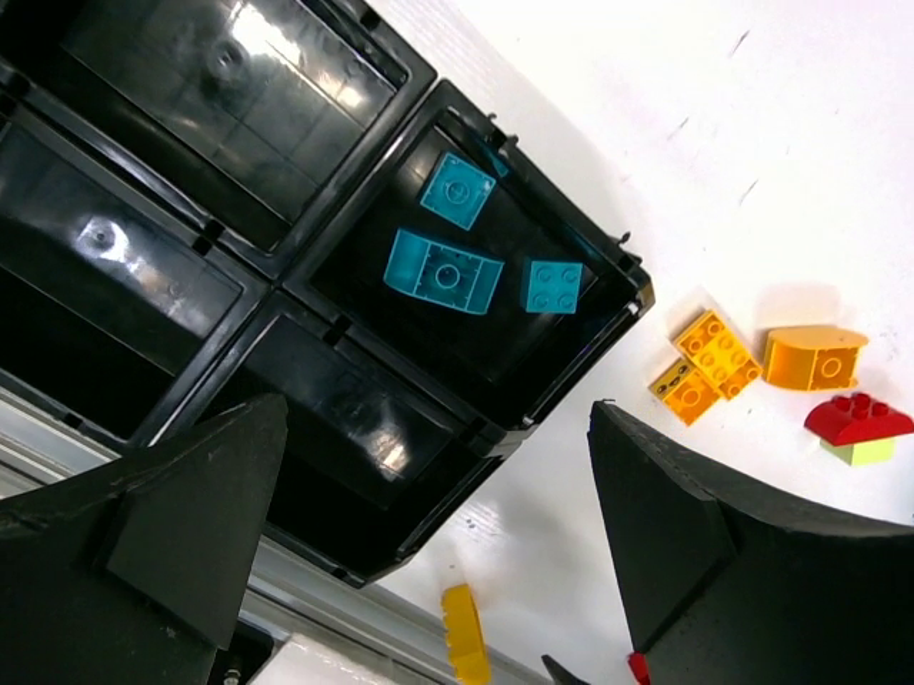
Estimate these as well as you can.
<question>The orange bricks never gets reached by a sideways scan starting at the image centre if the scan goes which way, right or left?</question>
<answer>Left</answer>
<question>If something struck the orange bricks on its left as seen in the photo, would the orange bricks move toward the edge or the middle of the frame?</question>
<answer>The edge</answer>
